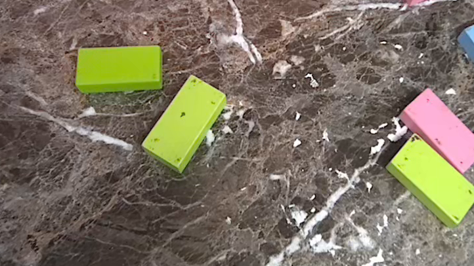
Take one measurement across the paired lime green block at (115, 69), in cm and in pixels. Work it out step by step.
Actual size ≈ 5.9 cm
Endpoints: (77, 71), (161, 68)
Size in pixels = √((161 − 77)² + (71 − 68)²) = 84 px
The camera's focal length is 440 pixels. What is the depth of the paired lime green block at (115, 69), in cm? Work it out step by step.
Distance from the camera = focal length × actual size ÷ size in pixels = 440 × 5.9 ÷ 84 = 30.9 cm
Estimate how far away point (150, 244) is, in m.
0.291
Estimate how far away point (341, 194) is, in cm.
31.7
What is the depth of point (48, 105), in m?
0.318
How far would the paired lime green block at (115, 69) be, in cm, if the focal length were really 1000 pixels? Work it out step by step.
Distance from the camera = focal length × actual size ÷ size in pixels = 1000 × 5.9 ÷ 84 = 70.2 cm
